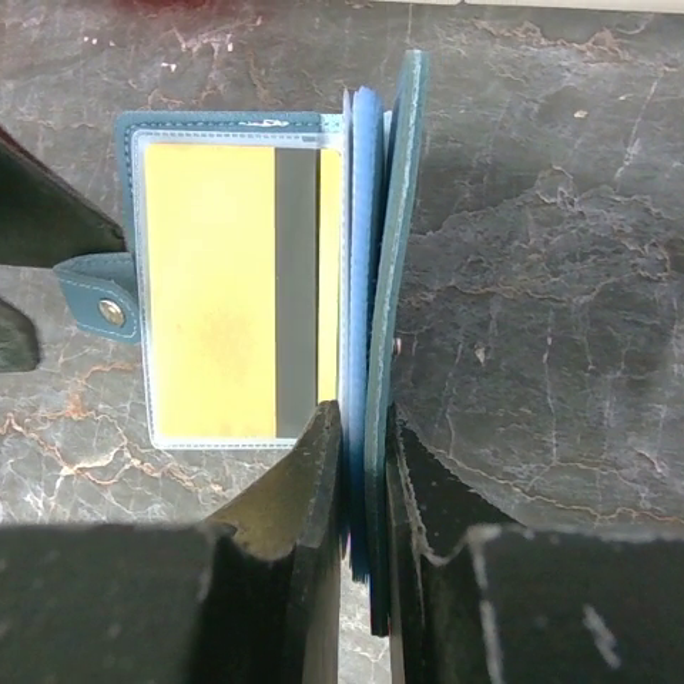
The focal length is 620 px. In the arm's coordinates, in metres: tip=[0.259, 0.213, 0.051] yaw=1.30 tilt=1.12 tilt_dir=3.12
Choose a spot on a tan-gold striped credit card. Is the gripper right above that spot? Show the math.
Tan-gold striped credit card: pixel (213, 285)
Where the gripper would land: (430, 420)
Error right in the picture ≈ -0.044 m
Error up in the picture ≈ 0.036 m
Picture right, in the arm's axes = (cos(yaw), sin(yaw)) = (cos(1.30), sin(1.30)) = (0.267, 0.964)
Picture up, in the arm's axes = (-sin(yaw), cos(yaw)) = (-0.964, 0.267)
Move = error right · picture right + error up · picture up = -0.044 · (0.267, 0.964) + 0.036 · (-0.964, 0.267) = (-0.046, -0.033) m
Target = tip + move = (0.259, 0.213) + (-0.046, -0.033) = (0.213, 0.180) m
Distance to move = √((-0.046)² + (-0.033)²) = 0.057 m
Lined up (within 0.02 m)? 0.057 ≥ 0.02, so no
